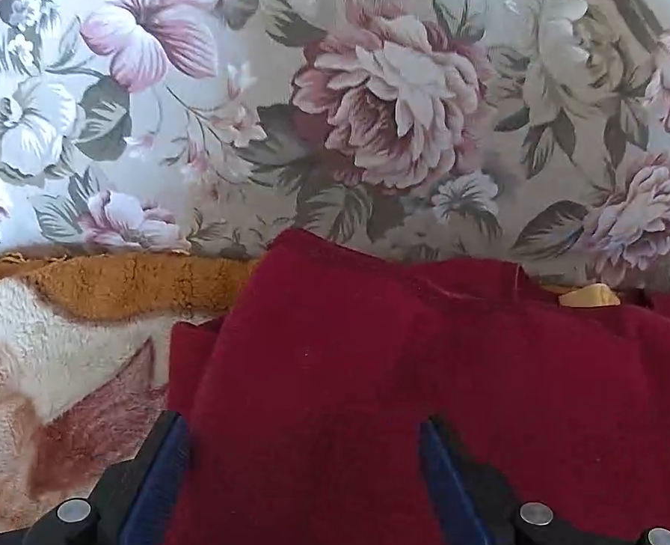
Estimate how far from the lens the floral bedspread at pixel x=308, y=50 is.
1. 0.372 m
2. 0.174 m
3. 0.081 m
2. 0.174 m
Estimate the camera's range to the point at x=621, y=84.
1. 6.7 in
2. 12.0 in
1. 6.7 in
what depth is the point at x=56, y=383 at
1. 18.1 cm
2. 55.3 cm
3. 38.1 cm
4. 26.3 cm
1. 18.1 cm
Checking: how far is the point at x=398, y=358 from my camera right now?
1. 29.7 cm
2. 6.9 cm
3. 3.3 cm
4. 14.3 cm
4. 14.3 cm
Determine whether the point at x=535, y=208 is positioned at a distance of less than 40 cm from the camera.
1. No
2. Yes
2. Yes
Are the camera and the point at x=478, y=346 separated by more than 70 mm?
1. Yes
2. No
1. Yes
